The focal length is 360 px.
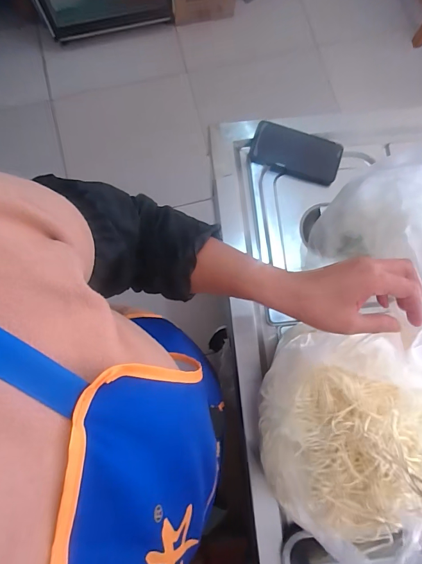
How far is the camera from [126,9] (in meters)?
1.516

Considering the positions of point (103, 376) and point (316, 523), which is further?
point (316, 523)

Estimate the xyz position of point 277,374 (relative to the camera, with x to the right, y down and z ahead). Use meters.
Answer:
(0.094, 0.130, 0.507)

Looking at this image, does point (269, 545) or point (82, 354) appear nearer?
point (82, 354)

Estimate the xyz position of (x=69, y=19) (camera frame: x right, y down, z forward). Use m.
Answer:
(-0.605, -1.120, 1.539)

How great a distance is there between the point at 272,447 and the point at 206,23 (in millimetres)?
1788

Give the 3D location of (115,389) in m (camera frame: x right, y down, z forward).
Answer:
(-0.060, 0.067, 0.225)

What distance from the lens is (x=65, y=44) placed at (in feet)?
5.086

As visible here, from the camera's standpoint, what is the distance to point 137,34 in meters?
1.580

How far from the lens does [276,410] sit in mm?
497

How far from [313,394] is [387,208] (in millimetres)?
298

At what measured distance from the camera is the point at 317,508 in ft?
1.641

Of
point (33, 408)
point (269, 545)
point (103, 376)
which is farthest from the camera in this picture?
point (269, 545)

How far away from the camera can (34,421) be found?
0.614 ft

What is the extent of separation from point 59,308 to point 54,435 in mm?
70

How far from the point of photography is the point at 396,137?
711 millimetres

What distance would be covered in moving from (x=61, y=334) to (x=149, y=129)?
1.718 m

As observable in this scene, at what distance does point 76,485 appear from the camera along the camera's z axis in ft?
0.634

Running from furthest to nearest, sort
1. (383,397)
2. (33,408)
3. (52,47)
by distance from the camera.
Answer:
(52,47), (383,397), (33,408)

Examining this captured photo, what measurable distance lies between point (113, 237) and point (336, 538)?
1.651ft

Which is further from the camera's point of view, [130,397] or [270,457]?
[270,457]

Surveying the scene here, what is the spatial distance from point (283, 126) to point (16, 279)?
62.1 cm

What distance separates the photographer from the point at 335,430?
0.466 metres
